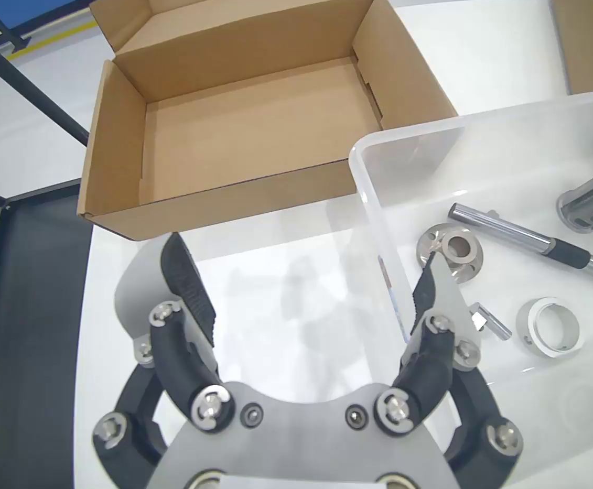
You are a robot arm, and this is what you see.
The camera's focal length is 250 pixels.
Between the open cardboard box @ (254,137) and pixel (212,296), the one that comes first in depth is pixel (212,296).
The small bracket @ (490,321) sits 205 millimetres from the camera.
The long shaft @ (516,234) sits 221 millimetres from the camera.
